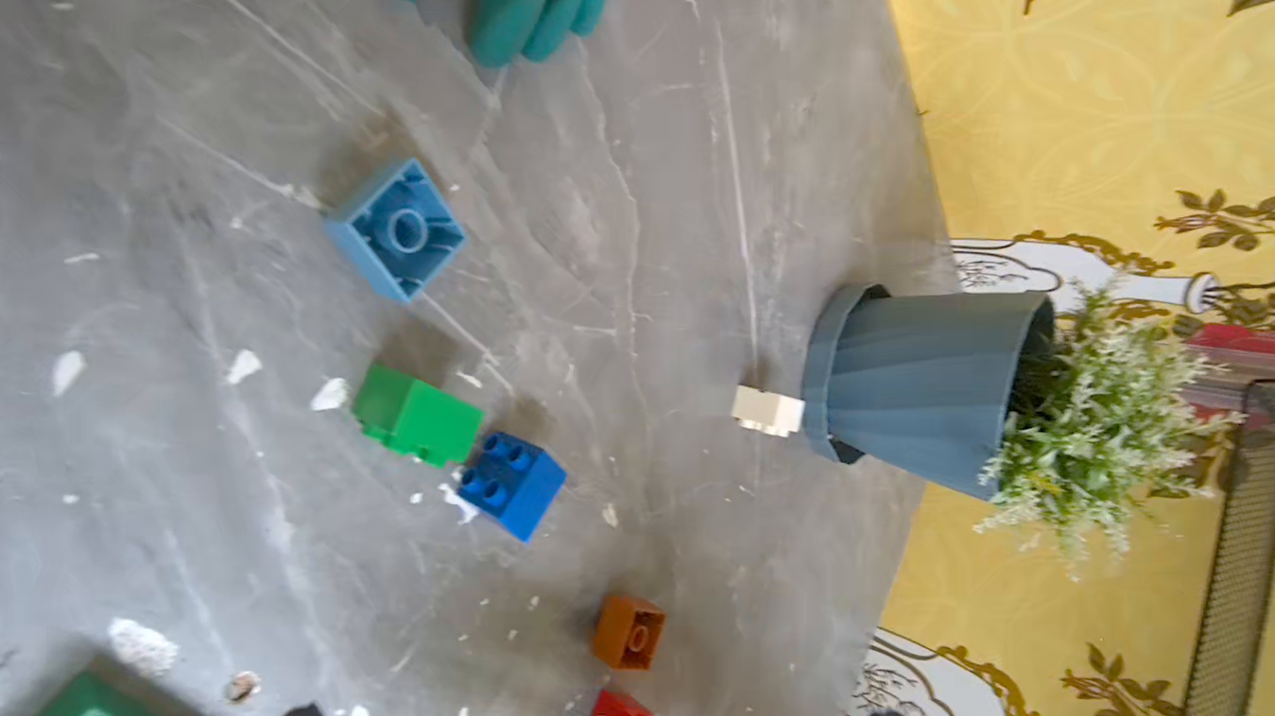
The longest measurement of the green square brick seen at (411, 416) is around 4.3 cm.
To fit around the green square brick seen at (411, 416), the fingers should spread 2.4 cm.
